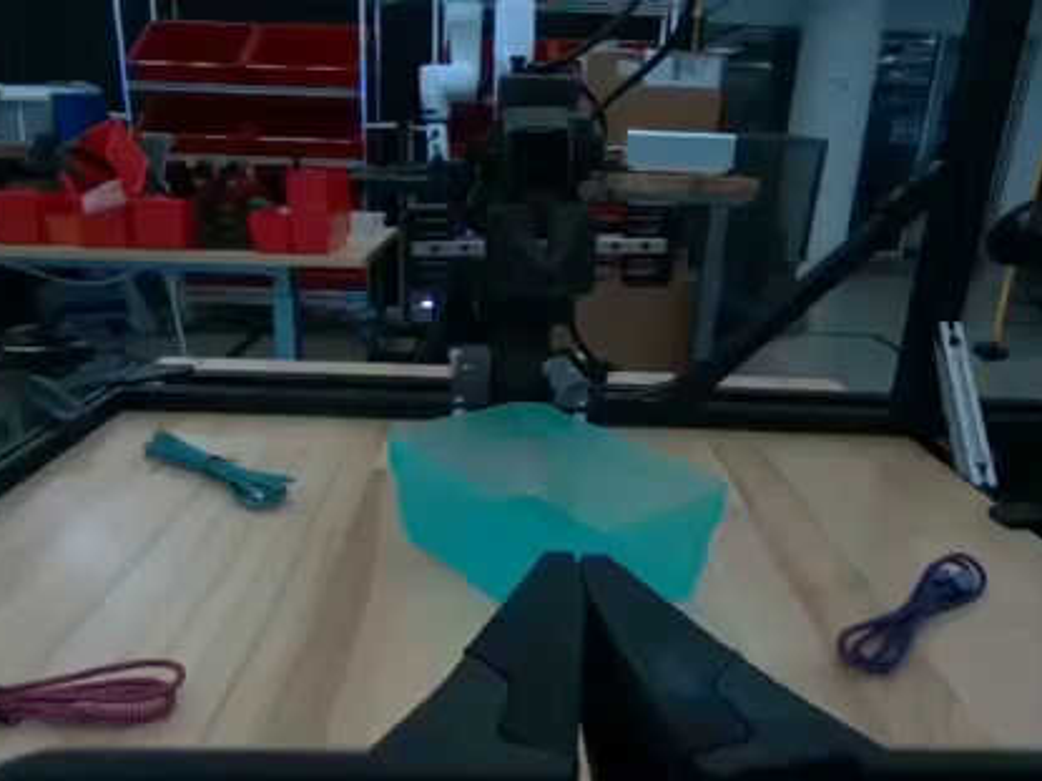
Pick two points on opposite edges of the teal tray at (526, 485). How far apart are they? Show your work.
True span ≈ 19.7 cm
Opposite edges: (400, 502), (724, 502)
Span in pixels = 724 - 400 = 324 px
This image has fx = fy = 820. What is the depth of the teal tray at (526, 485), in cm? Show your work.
Depth = focal length · true span / span in pixels = 820 · 19.7 / 324 = 49.9 cm
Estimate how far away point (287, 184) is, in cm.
220.0
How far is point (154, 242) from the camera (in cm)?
216.4
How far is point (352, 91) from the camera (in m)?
4.269
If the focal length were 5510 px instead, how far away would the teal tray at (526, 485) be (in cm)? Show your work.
Depth = focal length · true span / span in pixels = 5510 · 19.7 / 324 = 335.0 cm
